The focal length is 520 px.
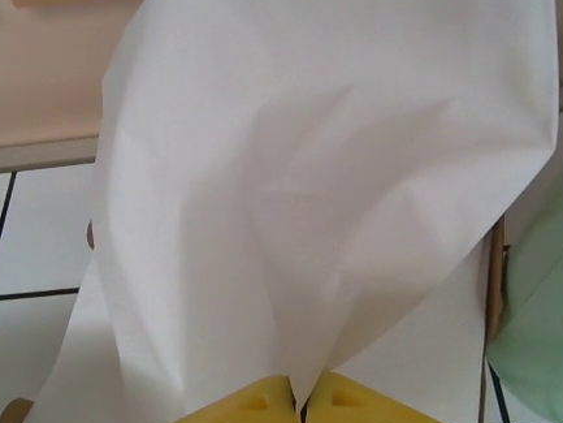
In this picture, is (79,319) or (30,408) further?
(79,319)

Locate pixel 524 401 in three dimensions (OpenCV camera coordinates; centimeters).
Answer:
(12.3, 9.6, 25.5)

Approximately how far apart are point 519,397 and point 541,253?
0.334 feet

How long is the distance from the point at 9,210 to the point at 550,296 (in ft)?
1.106

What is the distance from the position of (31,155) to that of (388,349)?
296 mm

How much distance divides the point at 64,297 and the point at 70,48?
6.23 inches

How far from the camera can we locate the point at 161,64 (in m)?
0.152

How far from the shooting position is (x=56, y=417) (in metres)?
0.235

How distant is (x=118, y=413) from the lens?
240mm

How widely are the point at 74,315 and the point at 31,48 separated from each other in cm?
18.0

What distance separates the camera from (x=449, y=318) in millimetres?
244

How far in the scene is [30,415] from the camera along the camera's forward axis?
0.761ft

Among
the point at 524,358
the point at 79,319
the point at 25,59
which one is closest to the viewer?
the point at 524,358

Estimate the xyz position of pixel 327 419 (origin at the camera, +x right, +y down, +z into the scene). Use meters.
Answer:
(0.006, 0.029, 0.072)

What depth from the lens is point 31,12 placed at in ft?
1.014

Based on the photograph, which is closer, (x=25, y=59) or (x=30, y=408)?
(x=30, y=408)

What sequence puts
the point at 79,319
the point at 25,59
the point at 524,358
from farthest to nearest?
the point at 25,59, the point at 79,319, the point at 524,358

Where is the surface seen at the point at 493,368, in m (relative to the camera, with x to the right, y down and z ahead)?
(0.112, 0.083, 0.266)

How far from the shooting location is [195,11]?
0.480ft

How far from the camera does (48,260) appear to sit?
0.334 metres

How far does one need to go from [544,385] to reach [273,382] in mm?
196

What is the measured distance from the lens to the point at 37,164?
0.378 metres
